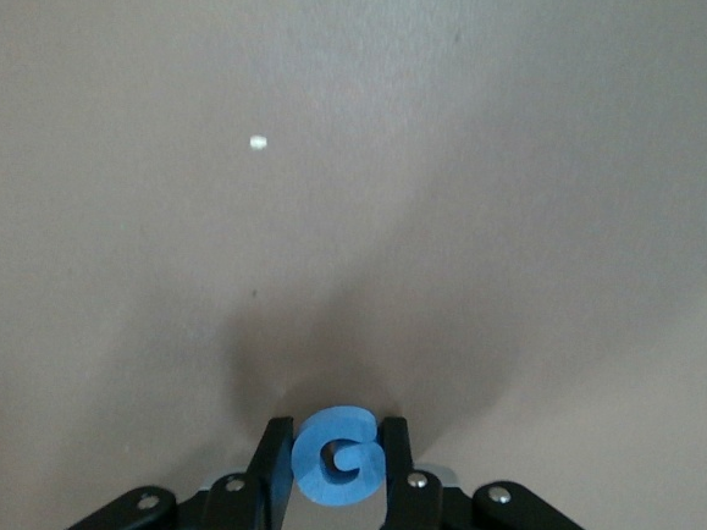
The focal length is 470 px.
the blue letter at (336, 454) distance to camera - 6 inches.
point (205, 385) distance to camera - 6 inches.
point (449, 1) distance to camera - 6 inches.
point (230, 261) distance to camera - 6 inches.
